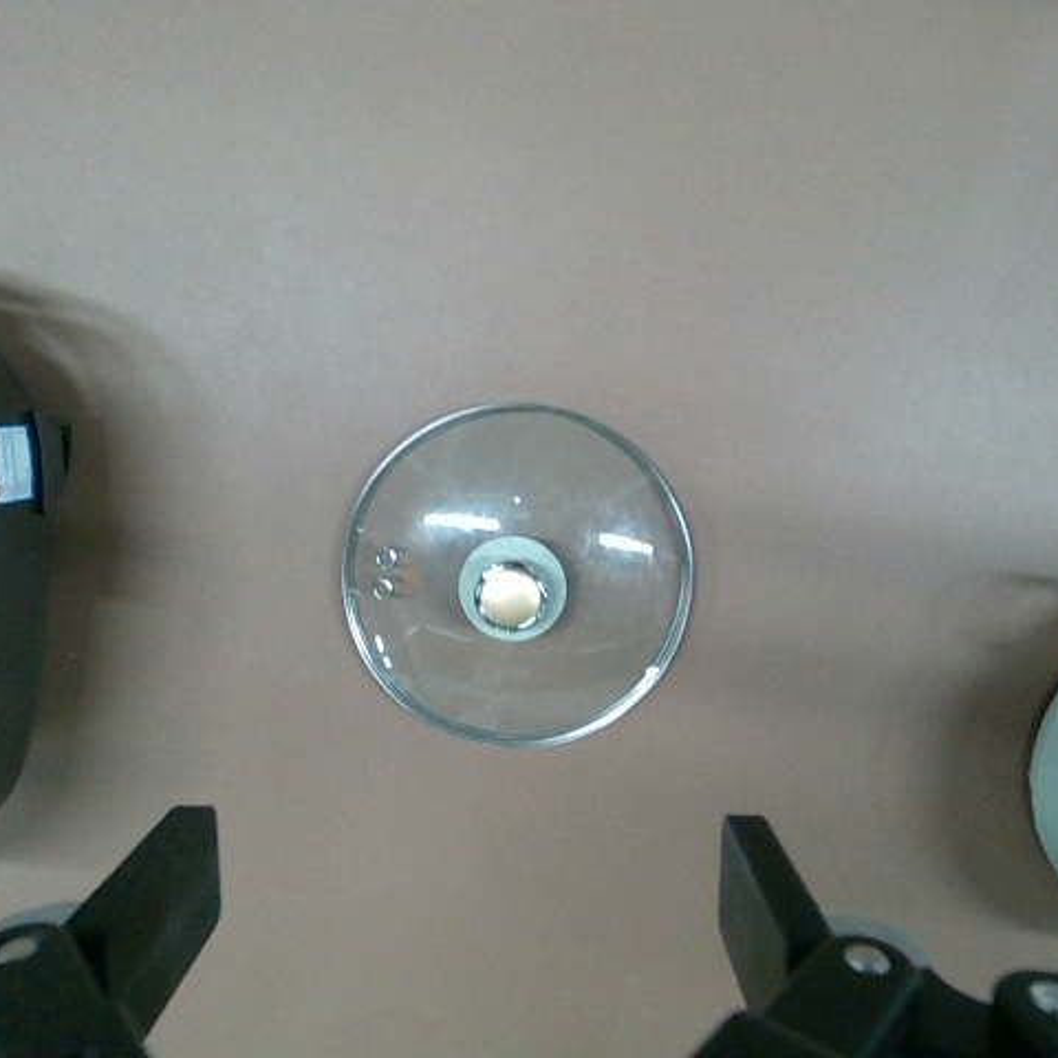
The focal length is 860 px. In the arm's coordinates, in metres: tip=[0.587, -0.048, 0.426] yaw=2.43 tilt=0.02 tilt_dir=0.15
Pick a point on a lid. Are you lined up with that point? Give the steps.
Lid: pixel (521, 563)
Spot straight below the gripper: (519, 573)
Gap right in the picture ~ 0.001 m
Gap up in the picture ~ 0.005 m
Picture right, in the arm's axes = (cos(yaw), sin(yaw)) = (cos(2.43), sin(2.43)) = (-0.757, 0.653)
Picture up, in the arm's axes = (-sin(yaw), cos(yaw)) = (-0.653, -0.757)
Move = gap right * picture right + gap up * picture up = 0.001 * (-0.757, 0.653) + 0.005 * (-0.653, -0.757) = (-0.004, -0.003) m
Goal = tip + move = (0.587, -0.048) + (-0.004, -0.003) = (0.583, -0.051) m
Length of the move = sqrt((-0.004)**2 + (-0.003)**2) = 0.005 m
Lined up (within 0.02 m)? 0.005 < 0.02, so yes
